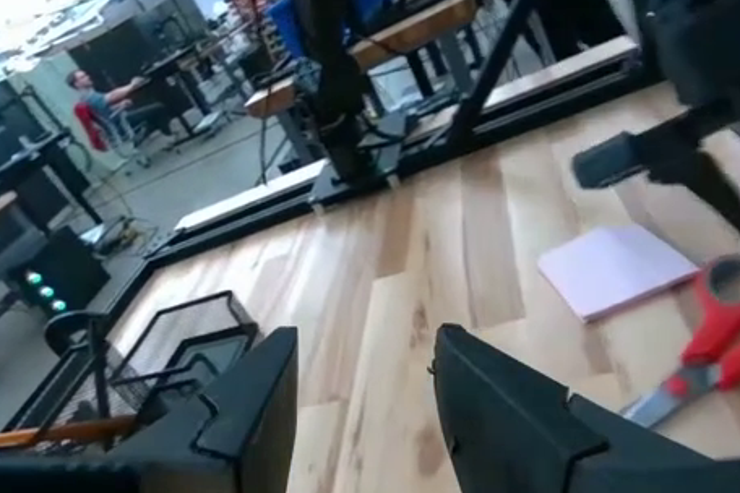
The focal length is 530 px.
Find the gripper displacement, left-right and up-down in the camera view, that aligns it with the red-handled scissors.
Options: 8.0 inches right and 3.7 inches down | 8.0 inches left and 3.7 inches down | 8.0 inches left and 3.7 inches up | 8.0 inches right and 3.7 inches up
8.0 inches right and 3.7 inches down
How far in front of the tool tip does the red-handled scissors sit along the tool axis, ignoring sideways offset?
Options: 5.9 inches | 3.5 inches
5.9 inches
